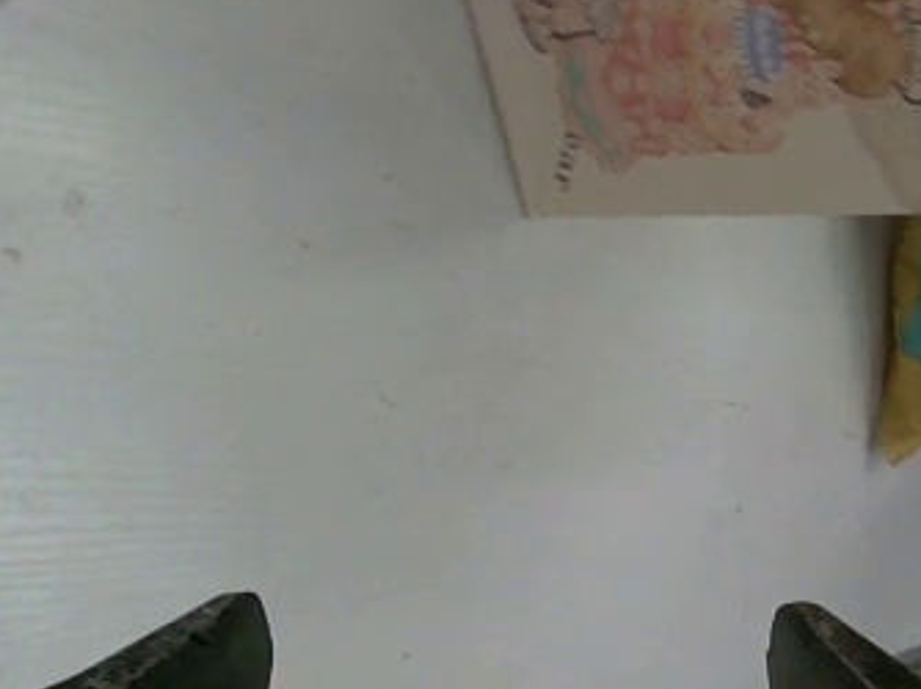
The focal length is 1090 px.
Question: Say whether the arm needs to shift left or right to align with the cream boxy paper bag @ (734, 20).
Answer: right

Question: Is the cream boxy paper bag still farther away than 80 mm along the line the tool tip is pointing? True or false?
Answer: true

